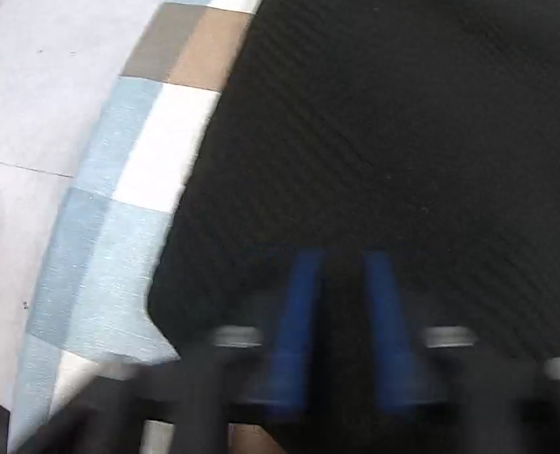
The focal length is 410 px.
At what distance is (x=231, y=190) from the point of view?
0.504 ft

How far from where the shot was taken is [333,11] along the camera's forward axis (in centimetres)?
18.3

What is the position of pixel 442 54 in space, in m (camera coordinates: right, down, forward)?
(0.081, -0.086, 0.178)

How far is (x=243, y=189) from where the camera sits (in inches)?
6.01

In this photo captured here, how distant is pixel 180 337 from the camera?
0.445 feet

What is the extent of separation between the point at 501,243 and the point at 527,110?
84mm

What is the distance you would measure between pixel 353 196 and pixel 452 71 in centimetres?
8.9

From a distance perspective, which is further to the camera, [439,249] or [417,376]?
[439,249]

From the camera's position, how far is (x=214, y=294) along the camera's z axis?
140mm

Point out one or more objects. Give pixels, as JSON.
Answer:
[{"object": "black knit garment", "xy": [485, 110]}]

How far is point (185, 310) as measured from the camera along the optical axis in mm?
140

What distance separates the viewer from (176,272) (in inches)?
5.73

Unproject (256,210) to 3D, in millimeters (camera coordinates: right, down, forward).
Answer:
(-9, -6, 148)

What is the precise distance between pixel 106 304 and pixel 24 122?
935 mm

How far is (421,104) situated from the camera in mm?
161

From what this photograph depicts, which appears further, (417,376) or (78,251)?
(78,251)

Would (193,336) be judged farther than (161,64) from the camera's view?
No

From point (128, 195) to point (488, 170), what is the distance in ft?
0.51
